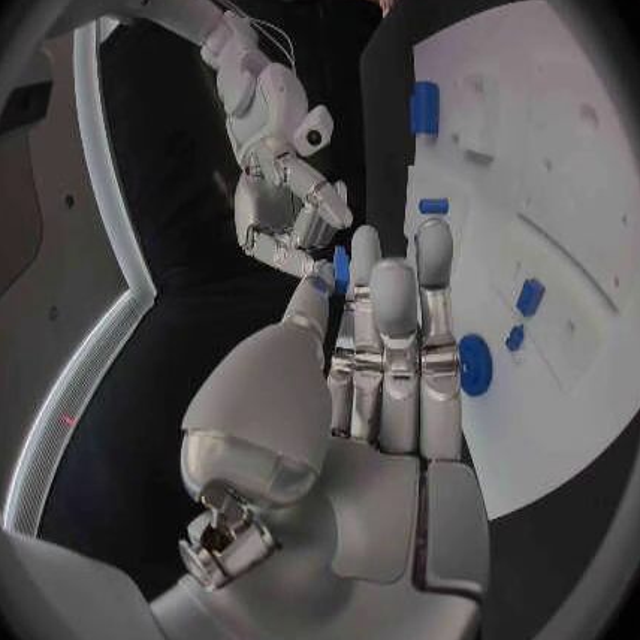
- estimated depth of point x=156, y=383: 954 millimeters
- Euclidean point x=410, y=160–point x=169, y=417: 1241 millimeters
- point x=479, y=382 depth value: 192 millimeters
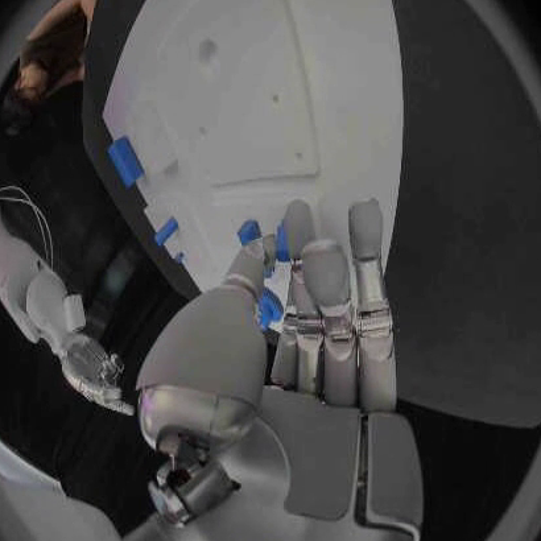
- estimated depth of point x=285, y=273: 194 millimeters
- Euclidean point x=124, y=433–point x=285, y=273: 1329 millimeters
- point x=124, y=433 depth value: 692 millimeters
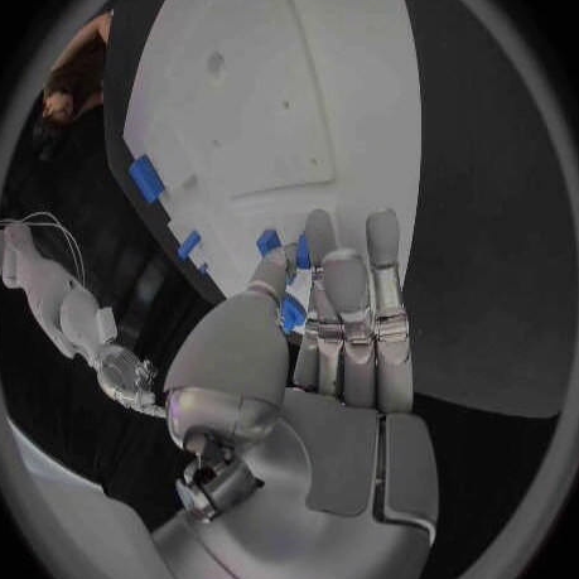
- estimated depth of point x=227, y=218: 186 millimeters
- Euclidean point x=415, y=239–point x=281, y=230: 108 millimeters
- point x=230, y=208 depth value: 172 millimeters
